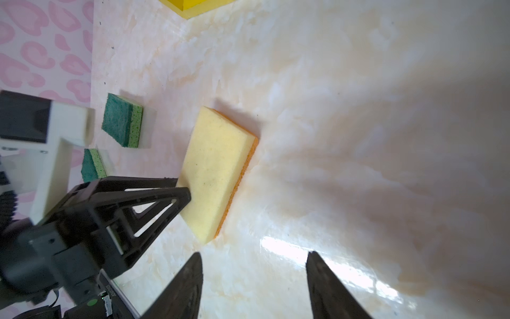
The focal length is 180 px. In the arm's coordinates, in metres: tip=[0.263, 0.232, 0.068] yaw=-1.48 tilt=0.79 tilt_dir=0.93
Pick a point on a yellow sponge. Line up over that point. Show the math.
Yellow sponge: at (222, 146)
Going straight down, the gripper lands at: (297, 229)
Offset right in the picture ≈ -0.063 m
Offset up in the picture ≈ 0.064 m
Picture right, in the arm's axes = (cos(yaw), sin(yaw)) = (cos(-1.48), sin(-1.48)) = (0.091, -0.996)
Picture up, in the arm's axes = (-sin(yaw), cos(yaw)) = (0.996, 0.091)
Move = offset right · picture right + offset up · picture up = -0.063 · (0.091, -0.996) + 0.064 · (0.996, 0.091) = (0.058, 0.069) m
Target = tip + move = (0.263, 0.232) + (0.058, 0.069) = (0.321, 0.301) m
Length of the move = √(0.058² + 0.069²) = 0.090 m
Already lined up (within 0.02 m)? 0.090 ≥ 0.02, so no
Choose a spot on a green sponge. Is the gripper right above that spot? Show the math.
Green sponge: at (123, 111)
Going straight down, the gripper lands at: (297, 229)
Offset right in the picture ≈ -0.299 m
Offset up in the picture ≈ 0.136 m
Picture right, in the arm's axes = (cos(yaw), sin(yaw)) = (cos(-1.48), sin(-1.48)) = (0.091, -0.996)
Picture up, in the arm's axes = (-sin(yaw), cos(yaw)) = (0.996, 0.091)
Move = offset right · picture right + offset up · picture up = -0.299 · (0.091, -0.996) + 0.136 · (0.996, 0.091) = (0.108, 0.310) m
Target = tip + move = (0.263, 0.232) + (0.108, 0.310) = (0.371, 0.542) m
Length of the move = √(0.108² + 0.310²) = 0.328 m
Lined up (within 0.02 m)? 0.328 ≥ 0.02, so no
